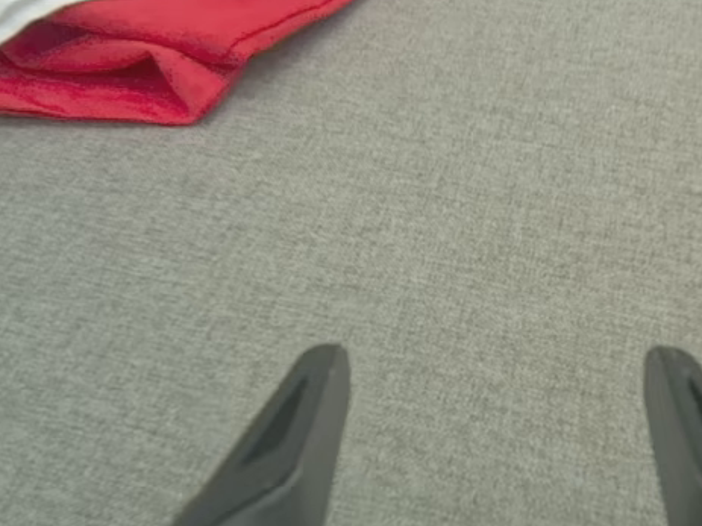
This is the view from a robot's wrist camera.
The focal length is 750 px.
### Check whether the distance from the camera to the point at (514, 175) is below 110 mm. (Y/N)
N

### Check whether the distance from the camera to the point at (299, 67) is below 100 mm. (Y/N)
N

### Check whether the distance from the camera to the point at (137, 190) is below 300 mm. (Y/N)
Y

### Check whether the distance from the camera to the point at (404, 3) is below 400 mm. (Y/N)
Y

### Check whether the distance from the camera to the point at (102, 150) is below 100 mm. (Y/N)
N

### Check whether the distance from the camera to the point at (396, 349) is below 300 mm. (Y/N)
Y

